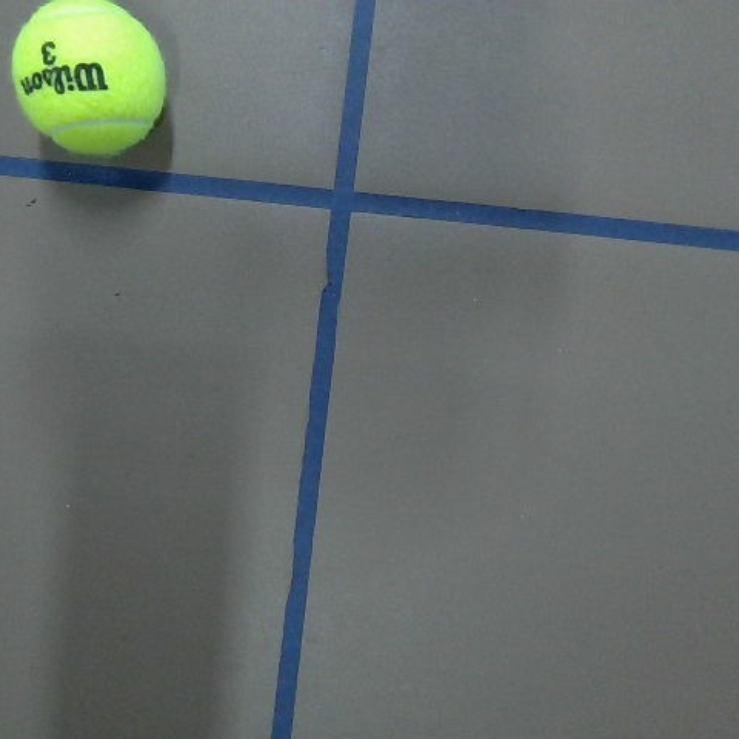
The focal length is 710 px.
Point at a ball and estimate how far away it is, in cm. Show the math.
Position in the image: (90, 80)
Edge pixels: (13, 77), (165, 77)
Size in pixels = 165 - 13 = 152 px
True size: about 6.6 cm
Depth = focal length * true size / size in pixels = 710 * 6.6 / 152 = 30.8 cm
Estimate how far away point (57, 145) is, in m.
0.366
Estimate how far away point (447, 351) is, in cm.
36.0
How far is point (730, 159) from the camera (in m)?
0.354
